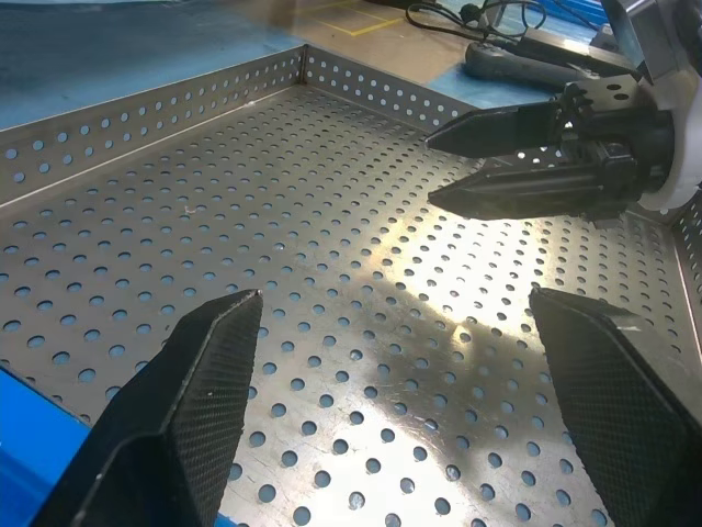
Say the depth of point [26, 239].
A. 51 cm B. 14 cm C. 34 cm D. 22 cm
Answer: D.
Say which is nearer to the lens: point [66, 242] or point [327, 77].
A. point [327, 77] B. point [66, 242]
Answer: B.
What's the 3D distance point [626, 114] to point [448, 402]?
A. 28 cm B. 8 cm C. 51 cm D. 15 cm
Answer: D.
What's the distance from my viewpoint to point [448, 402]?
A. 31 cm B. 8 cm C. 20 cm D. 12 cm
Answer: C.
